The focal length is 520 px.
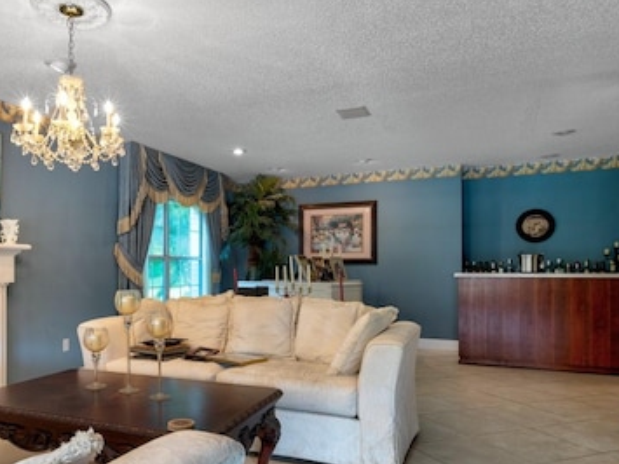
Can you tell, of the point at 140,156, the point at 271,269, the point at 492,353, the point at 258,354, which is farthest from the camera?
the point at 271,269

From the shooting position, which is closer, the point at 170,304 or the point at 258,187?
the point at 170,304

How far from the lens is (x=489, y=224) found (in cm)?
719

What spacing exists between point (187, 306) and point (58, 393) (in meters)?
1.64

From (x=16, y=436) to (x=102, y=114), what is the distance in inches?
107

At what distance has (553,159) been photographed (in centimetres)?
677

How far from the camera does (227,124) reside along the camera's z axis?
4575 mm

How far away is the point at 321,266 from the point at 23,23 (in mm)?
4476

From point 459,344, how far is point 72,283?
4295mm

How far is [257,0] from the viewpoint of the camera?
2.47 metres

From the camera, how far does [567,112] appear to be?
15.3ft

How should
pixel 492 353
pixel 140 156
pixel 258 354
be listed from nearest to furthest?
pixel 258 354
pixel 140 156
pixel 492 353

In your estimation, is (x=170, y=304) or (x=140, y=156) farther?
(x=140, y=156)

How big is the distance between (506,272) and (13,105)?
17.4 feet

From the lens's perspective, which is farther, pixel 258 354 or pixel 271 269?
pixel 271 269

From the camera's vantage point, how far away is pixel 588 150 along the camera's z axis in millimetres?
6290

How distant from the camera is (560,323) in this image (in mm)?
6002

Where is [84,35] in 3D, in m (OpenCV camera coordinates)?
(-1.21, -1.06, 2.66)

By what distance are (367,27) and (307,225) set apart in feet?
15.7

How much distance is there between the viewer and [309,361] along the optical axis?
11.6 feet

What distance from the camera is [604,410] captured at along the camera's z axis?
4394mm

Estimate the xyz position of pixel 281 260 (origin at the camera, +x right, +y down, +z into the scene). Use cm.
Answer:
(-42, 40, 733)

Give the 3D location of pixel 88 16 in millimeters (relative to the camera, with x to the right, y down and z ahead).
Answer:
(-1088, -1060, 2433)
